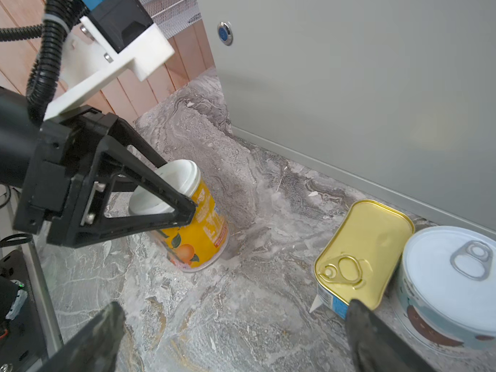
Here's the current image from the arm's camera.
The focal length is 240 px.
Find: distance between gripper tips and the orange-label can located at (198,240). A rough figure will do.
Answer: 110 mm.
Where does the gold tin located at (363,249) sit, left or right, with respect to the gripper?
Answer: Right.
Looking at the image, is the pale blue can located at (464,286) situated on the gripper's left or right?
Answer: Right.
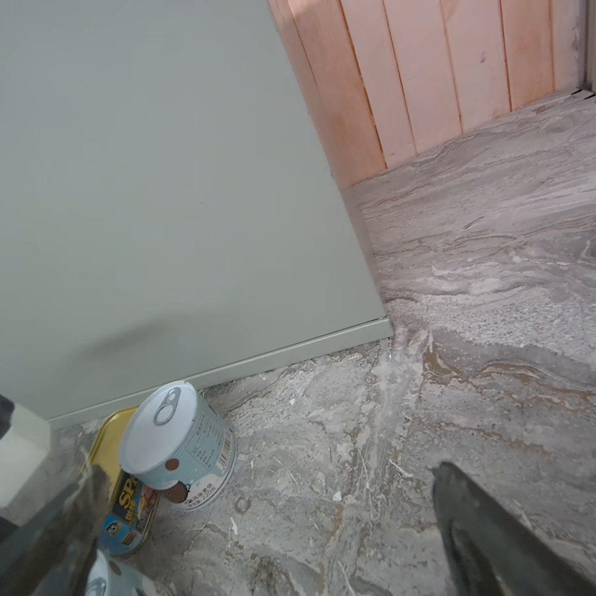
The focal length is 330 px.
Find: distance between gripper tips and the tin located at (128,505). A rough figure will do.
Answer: 229 mm.
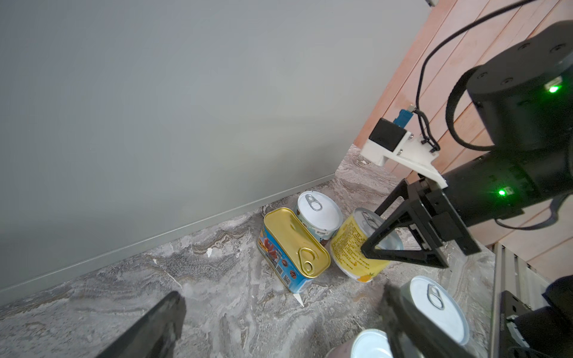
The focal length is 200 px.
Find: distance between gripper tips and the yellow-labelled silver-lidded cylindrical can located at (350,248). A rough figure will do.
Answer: 189 mm.
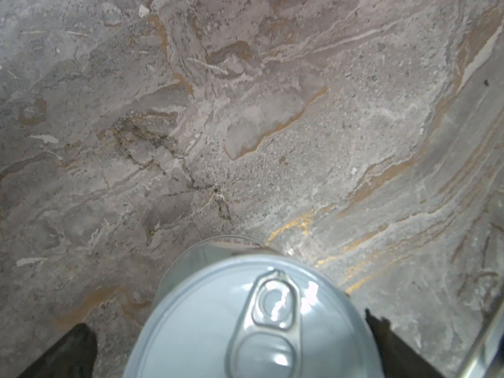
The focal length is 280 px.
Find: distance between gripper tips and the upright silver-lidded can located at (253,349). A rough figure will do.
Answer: 20 mm.
